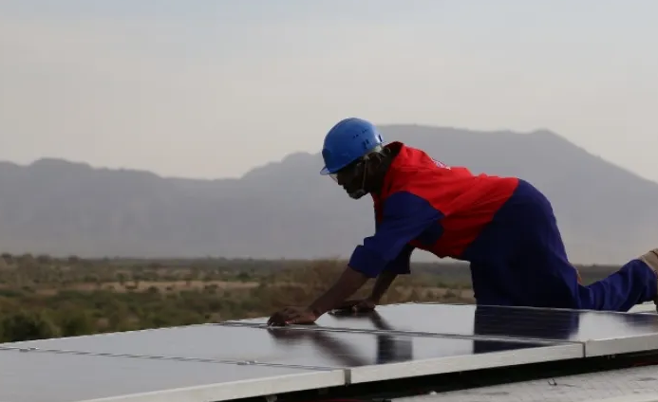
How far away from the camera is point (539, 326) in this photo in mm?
6915

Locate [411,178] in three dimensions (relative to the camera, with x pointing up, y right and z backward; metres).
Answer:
(0.11, 0.40, -7.78)

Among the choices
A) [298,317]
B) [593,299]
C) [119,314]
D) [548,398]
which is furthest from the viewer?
[119,314]

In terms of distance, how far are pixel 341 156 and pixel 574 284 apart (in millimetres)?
1670

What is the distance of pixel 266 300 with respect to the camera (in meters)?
71.9

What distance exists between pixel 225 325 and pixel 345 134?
1.09m

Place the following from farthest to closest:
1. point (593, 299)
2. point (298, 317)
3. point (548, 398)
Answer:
point (593, 299), point (298, 317), point (548, 398)

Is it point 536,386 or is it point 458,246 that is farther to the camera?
point 458,246

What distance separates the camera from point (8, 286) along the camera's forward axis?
7449 cm

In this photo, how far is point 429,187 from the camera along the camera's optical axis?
7.81 meters

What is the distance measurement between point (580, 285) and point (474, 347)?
9.03 feet

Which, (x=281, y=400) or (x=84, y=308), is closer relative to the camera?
(x=281, y=400)

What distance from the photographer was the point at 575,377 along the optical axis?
235 inches

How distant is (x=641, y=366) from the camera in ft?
20.7

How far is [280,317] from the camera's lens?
24.1 ft

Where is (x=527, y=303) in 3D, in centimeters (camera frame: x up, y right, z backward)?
(-56, 107, -862)

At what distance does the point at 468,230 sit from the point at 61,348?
254 centimetres

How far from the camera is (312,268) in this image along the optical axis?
7069 centimetres

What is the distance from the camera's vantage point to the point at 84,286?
77.3m

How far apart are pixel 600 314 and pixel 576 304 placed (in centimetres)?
101

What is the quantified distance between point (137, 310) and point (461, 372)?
59614 millimetres

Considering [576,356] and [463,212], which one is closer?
[576,356]

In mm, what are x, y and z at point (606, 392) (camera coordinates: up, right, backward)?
(-649, 936, -5396)
